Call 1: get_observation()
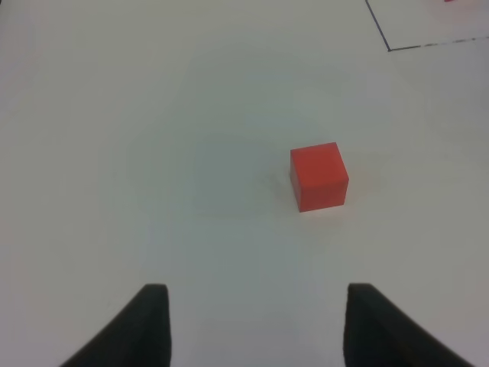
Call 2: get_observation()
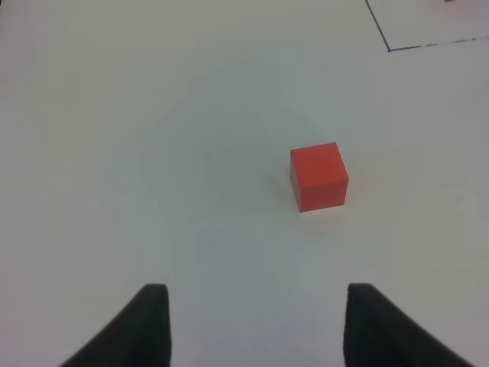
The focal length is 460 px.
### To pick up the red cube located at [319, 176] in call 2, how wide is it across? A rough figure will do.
around 48 mm

